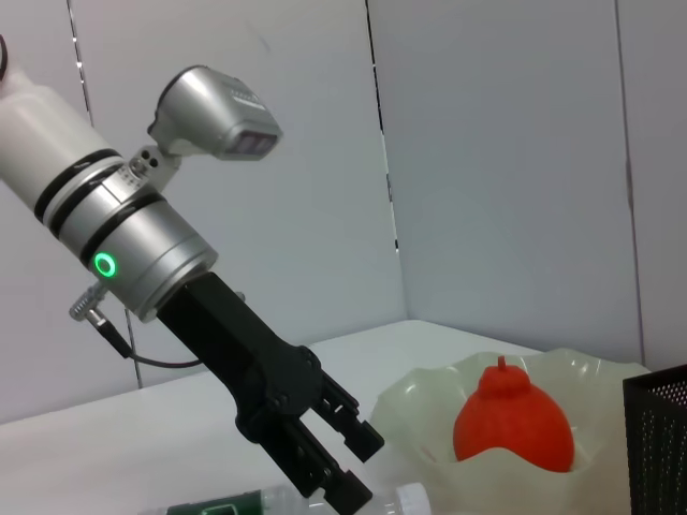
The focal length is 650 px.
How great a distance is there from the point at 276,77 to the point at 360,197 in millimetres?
207

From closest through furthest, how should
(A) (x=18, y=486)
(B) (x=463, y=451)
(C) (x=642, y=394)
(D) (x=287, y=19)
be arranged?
1. (C) (x=642, y=394)
2. (B) (x=463, y=451)
3. (A) (x=18, y=486)
4. (D) (x=287, y=19)

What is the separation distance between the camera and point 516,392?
46.3 centimetres

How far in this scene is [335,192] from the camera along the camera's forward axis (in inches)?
36.99

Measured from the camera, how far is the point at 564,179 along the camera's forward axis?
0.704 meters

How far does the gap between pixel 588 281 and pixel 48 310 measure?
62.3 cm

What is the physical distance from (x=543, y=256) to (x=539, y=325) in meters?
0.087

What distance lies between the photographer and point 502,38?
0.738 metres

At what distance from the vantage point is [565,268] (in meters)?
0.727

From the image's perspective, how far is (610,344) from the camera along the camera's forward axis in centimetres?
69.7

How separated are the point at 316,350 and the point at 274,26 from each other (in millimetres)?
443

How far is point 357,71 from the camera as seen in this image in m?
0.937

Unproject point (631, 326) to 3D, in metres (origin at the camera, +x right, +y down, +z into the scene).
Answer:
(0.287, 0.069, 0.670)

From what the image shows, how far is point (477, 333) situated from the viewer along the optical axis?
0.878 metres

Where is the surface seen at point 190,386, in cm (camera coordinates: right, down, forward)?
(-19.7, 15.8, 80.4)

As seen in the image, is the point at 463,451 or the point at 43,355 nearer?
the point at 463,451

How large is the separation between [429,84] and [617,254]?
0.342 meters

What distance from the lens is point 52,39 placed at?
0.759 meters

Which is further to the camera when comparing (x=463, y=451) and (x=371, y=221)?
(x=371, y=221)

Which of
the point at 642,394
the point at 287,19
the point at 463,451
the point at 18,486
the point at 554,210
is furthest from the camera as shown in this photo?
the point at 287,19

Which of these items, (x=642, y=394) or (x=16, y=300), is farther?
(x=16, y=300)

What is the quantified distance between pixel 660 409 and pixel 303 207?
2.165 feet

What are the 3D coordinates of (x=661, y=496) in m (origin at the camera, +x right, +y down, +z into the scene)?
(0.152, 0.116, 0.321)
